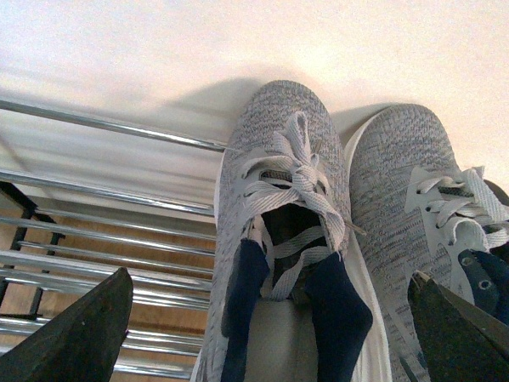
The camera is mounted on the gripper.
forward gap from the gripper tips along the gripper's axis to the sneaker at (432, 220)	0.091m
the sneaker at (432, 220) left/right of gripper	Right
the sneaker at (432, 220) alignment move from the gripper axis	0.107m to the right, 0.036m down
